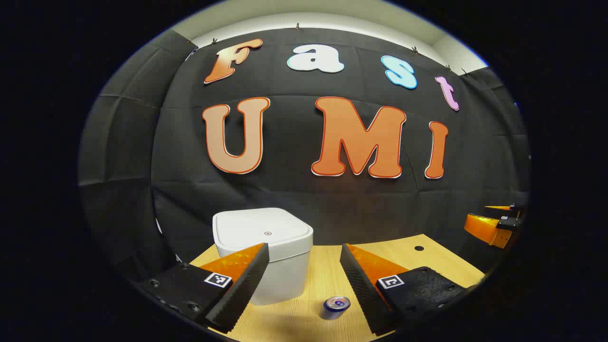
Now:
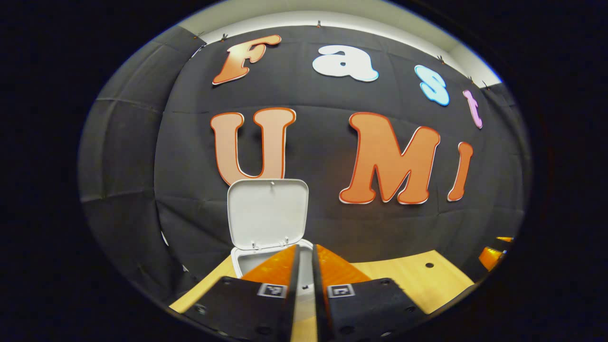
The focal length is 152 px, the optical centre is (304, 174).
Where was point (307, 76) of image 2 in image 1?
[282, 72]
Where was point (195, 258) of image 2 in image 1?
[186, 244]
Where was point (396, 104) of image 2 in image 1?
[360, 89]
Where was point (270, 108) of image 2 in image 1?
[251, 98]
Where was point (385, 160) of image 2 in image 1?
[350, 135]
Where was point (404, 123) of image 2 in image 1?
[369, 105]
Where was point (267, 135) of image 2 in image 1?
[248, 120]
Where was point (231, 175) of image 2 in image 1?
[218, 156]
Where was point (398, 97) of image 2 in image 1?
[363, 83]
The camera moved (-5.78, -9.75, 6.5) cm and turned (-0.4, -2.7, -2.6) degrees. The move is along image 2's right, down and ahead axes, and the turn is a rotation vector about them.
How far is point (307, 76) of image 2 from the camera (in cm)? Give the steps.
Same point in image 1: (282, 72)
Lens distortion: too large to triangulate
Depth by eye: about 40.7 cm
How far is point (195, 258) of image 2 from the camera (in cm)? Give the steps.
Same point in image 1: (186, 244)
Lens distortion: too large to triangulate
Depth by eye: about 50.0 cm
